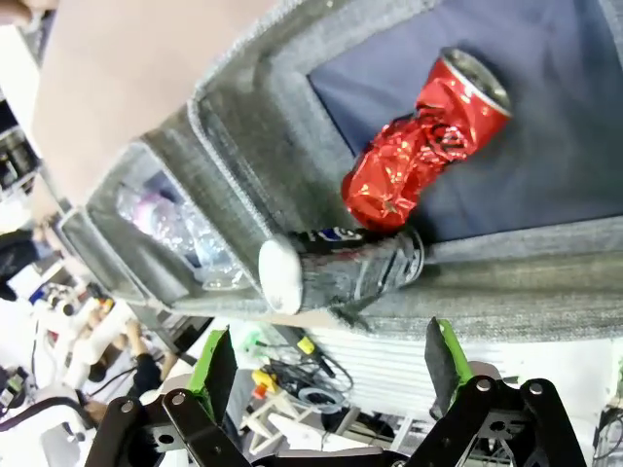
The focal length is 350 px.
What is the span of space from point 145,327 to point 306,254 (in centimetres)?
183.3

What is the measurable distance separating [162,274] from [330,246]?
1.325ft

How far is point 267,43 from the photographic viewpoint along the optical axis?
0.597 ft

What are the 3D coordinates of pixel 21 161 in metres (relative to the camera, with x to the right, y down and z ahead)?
(-3.680, -1.061, 3.400)

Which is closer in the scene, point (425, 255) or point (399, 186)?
point (399, 186)

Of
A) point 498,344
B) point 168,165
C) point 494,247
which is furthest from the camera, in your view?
point 498,344

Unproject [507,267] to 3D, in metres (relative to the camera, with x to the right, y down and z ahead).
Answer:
(0.146, 0.017, 0.232)

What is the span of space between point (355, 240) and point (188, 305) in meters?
0.347

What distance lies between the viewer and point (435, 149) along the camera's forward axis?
0.179 m

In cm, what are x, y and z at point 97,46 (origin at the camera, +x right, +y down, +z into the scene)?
(-27.1, -25.3, 34.8)

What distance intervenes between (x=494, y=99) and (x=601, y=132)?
0.263 feet

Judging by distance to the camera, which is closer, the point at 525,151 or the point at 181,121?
the point at 525,151

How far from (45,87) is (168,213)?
42.9cm

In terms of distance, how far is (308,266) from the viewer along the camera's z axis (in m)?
0.201

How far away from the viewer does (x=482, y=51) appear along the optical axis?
16.6 cm

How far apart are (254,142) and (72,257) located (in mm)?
2168

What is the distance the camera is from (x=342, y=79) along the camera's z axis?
22.6 centimetres

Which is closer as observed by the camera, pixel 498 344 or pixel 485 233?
pixel 485 233

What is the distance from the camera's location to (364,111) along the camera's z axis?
0.235 meters

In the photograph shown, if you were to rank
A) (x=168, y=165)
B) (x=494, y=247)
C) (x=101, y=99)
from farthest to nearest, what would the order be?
(x=101, y=99) → (x=168, y=165) → (x=494, y=247)

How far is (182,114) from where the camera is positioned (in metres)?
0.299

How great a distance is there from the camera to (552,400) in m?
0.078

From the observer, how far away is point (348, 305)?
11.11 inches
